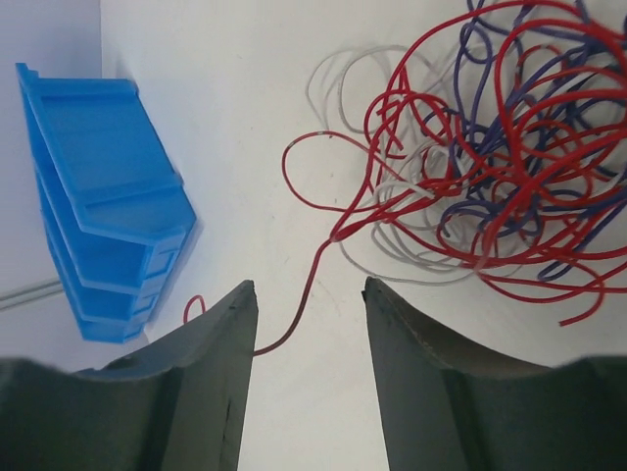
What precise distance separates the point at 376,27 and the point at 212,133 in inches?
7.98

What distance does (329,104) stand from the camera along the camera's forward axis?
0.234 m

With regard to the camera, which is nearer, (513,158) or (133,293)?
(513,158)

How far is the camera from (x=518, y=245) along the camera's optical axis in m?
0.170

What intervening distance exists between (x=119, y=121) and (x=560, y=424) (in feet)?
1.611

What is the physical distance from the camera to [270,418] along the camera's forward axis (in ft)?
1.399

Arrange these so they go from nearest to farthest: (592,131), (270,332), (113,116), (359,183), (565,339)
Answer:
(592,131), (565,339), (359,183), (270,332), (113,116)

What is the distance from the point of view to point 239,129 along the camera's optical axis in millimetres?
317

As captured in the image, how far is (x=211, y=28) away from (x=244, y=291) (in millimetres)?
271

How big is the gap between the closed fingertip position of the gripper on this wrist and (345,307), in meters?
0.132

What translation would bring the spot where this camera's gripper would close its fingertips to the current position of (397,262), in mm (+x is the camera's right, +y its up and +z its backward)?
(50, 5, -78)

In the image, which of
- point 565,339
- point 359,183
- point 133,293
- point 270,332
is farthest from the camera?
point 133,293

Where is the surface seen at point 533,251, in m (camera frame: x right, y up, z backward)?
(0.091, -0.005, -0.159)

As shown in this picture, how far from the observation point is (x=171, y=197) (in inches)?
16.46

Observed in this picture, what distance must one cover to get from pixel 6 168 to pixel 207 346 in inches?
27.14

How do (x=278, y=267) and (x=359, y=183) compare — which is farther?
(x=278, y=267)

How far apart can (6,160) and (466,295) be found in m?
0.682

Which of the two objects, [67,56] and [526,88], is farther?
[67,56]

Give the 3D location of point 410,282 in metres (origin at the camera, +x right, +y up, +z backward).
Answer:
(0.056, -0.024, -0.224)

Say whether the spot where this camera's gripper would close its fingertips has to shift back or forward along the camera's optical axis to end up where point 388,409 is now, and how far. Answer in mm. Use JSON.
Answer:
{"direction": "back", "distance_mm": 44}

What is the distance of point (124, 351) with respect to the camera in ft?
2.748

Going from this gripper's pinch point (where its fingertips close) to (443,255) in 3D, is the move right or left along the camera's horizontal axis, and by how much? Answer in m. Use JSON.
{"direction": "right", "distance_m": 0.069}

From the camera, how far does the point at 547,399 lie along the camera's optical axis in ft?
0.128

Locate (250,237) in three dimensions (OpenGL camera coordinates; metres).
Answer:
(-0.059, 0.003, -0.351)

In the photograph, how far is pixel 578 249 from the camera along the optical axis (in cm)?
15.0

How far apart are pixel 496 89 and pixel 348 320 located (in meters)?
0.178

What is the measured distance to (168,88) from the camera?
0.397m
